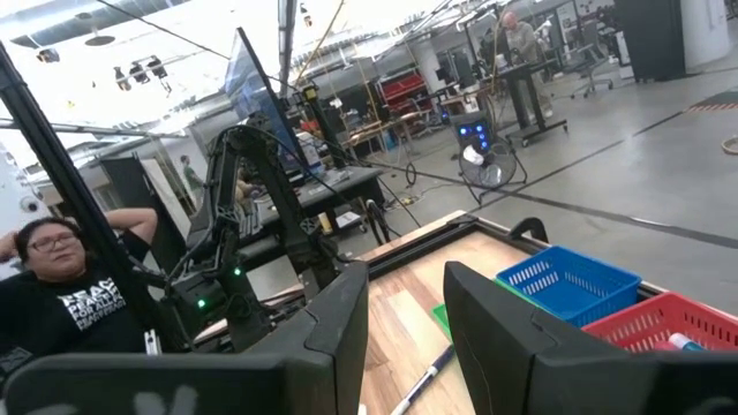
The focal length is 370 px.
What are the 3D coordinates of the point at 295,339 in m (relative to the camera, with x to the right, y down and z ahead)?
(-0.013, 0.022, 0.063)

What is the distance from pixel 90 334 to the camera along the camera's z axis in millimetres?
863

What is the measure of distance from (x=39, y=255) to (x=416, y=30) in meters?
4.35

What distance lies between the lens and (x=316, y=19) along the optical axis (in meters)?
4.17

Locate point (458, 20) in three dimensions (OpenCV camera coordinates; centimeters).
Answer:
(103.8, -223.0, 437.8)

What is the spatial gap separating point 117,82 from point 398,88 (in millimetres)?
2965

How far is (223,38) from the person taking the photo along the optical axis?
3.73 meters

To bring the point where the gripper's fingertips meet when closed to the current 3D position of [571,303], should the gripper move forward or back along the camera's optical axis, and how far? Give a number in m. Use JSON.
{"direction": "forward", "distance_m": 0.415}

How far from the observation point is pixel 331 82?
438.2cm

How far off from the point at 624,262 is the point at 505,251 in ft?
5.33

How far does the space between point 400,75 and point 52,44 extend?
334.9cm

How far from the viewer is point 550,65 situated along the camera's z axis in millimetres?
4274

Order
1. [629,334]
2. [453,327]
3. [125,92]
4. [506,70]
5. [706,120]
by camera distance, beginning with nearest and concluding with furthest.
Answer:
[453,327] → [629,334] → [706,120] → [125,92] → [506,70]

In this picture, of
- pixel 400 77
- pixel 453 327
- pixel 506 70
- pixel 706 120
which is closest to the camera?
pixel 453 327

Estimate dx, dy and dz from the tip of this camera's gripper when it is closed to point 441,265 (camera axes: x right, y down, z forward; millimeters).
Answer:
(138, 99, 675)

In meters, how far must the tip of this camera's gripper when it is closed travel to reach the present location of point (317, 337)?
0.05

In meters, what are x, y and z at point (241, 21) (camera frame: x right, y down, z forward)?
(-1.282, -1.880, 3.709)

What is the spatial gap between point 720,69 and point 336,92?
4.40m

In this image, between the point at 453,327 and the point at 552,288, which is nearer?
the point at 453,327

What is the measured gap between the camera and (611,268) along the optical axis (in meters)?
0.48

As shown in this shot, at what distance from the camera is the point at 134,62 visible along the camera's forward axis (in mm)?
3650

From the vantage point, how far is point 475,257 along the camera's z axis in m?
0.76

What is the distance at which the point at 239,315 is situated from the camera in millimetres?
591

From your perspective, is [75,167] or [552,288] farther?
[75,167]

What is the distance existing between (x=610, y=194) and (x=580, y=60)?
2625 millimetres

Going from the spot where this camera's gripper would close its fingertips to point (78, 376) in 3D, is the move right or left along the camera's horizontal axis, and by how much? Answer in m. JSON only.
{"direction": "left", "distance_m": 0.039}
